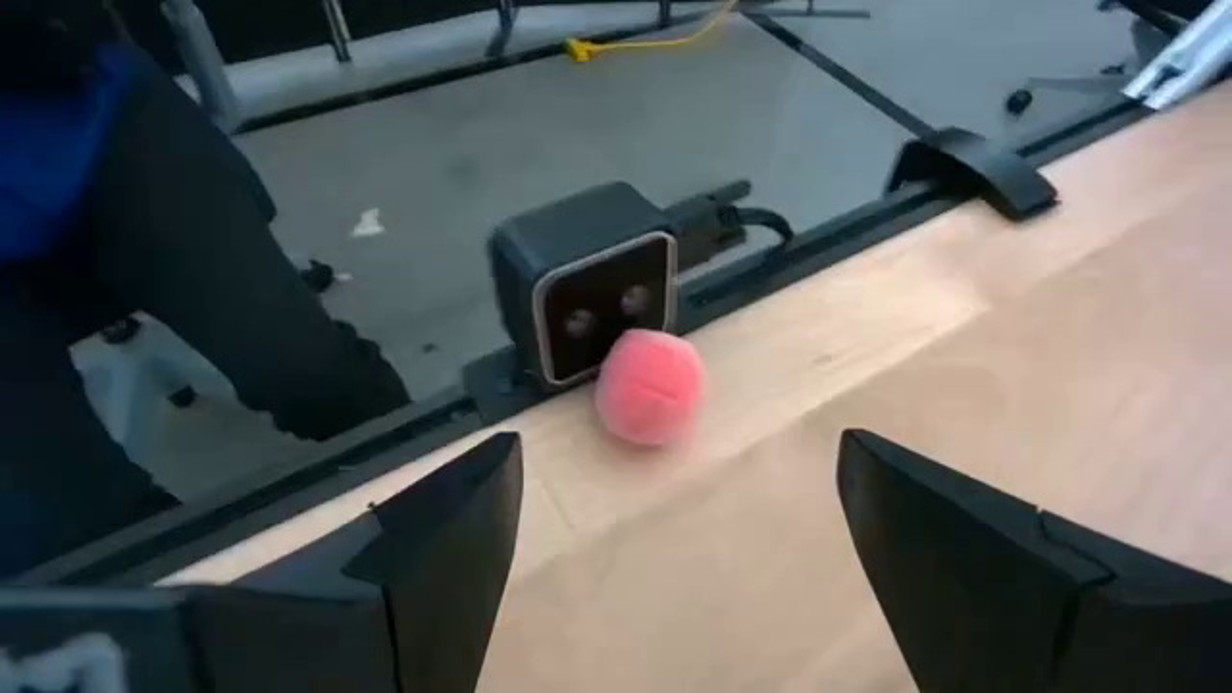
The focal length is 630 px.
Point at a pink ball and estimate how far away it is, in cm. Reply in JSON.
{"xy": [651, 376], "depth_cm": 16.9}
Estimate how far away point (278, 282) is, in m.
0.597
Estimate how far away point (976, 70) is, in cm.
195.9
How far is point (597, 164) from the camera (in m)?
1.603
